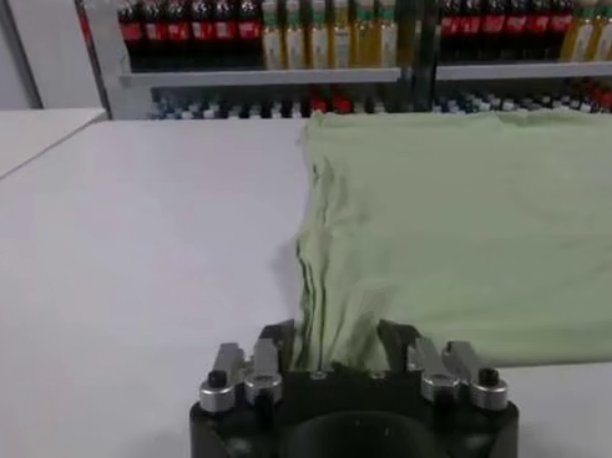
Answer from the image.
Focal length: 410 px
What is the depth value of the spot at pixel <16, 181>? 42.6 cm.
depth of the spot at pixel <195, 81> 126.5 cm.
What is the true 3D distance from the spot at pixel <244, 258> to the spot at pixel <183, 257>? 4.5 cm.
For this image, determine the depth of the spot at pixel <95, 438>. 18.0 cm.
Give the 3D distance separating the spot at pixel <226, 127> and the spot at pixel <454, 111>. 110.1 cm.
